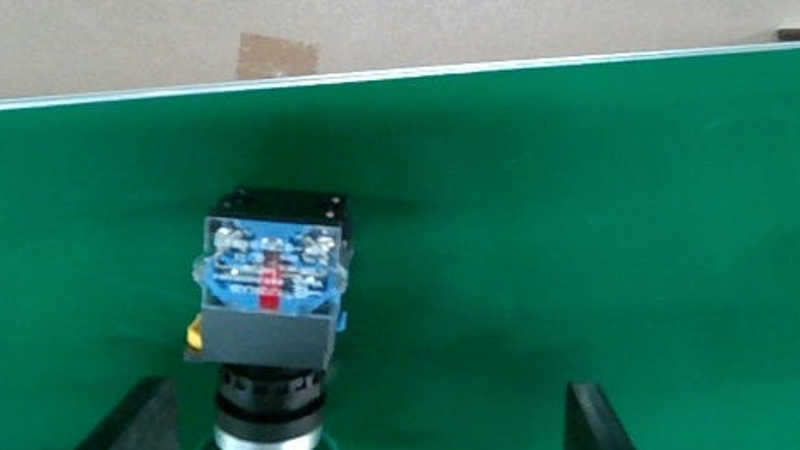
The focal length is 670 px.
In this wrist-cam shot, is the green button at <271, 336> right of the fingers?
No

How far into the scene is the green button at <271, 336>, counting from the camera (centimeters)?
15.7 cm

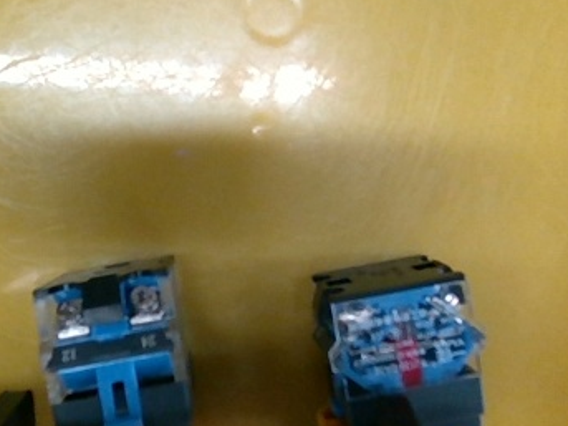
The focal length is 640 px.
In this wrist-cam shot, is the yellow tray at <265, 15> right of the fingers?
Yes

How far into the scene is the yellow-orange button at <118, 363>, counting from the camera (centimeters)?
13.7 cm

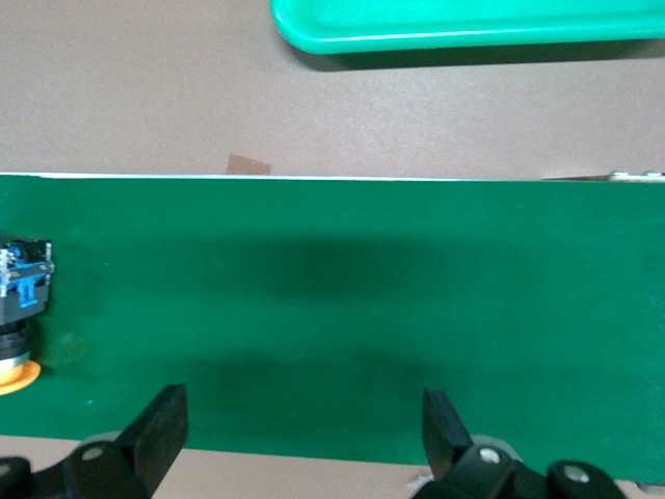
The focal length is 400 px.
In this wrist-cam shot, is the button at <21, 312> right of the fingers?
No

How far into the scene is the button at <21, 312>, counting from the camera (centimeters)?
20.1 cm

